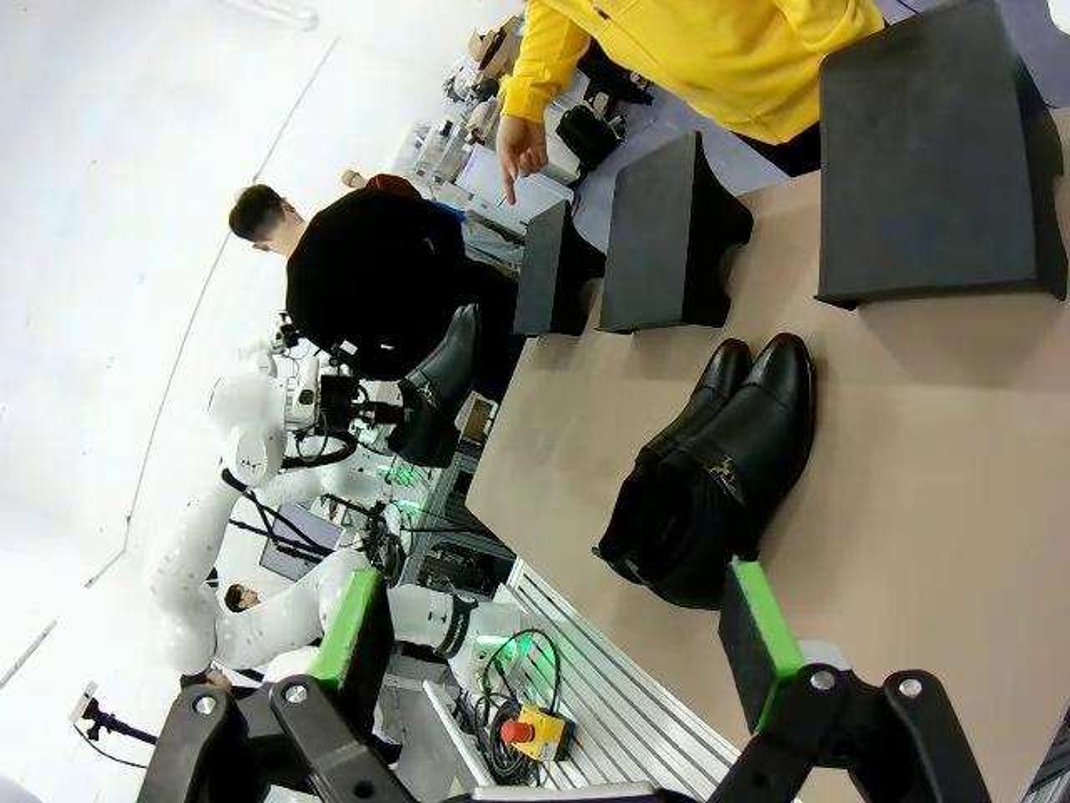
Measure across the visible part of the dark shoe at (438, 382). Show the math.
Actual span ≈ 10.0 cm
Endpoints: (409, 375), (469, 391)
Span in the image = sqrt((469 - 409)^2 + (391 - 375)^2) = 62 px
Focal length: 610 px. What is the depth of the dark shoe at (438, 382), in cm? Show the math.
Depth = focal length * actual span / span in the image = 610 * 10.0 / 62 = 98.4 cm
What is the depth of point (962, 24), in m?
0.312
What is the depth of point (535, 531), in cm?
94.6
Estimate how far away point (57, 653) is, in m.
2.919
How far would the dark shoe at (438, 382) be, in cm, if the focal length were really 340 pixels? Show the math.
Depth = focal length * actual span / span in the image = 340 * 10.0 / 62 = 54.8 cm
